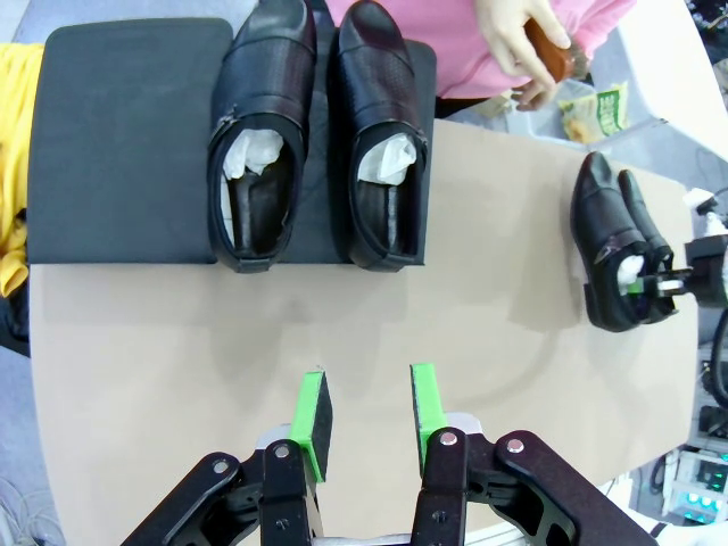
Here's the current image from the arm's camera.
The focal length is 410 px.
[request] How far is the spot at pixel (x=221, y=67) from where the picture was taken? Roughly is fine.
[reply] 341 mm
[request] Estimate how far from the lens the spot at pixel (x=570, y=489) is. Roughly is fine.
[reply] 78 mm
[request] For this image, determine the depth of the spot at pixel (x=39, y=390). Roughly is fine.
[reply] 367 mm
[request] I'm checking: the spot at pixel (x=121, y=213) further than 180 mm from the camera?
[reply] Yes
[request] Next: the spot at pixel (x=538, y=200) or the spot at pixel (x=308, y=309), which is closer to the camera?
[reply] The spot at pixel (x=308, y=309)
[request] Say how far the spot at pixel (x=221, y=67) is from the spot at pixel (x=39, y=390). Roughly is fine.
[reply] 417 mm
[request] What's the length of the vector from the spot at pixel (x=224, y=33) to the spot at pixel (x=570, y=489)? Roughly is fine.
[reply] 435 mm
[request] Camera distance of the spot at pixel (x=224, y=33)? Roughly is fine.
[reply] 341 mm
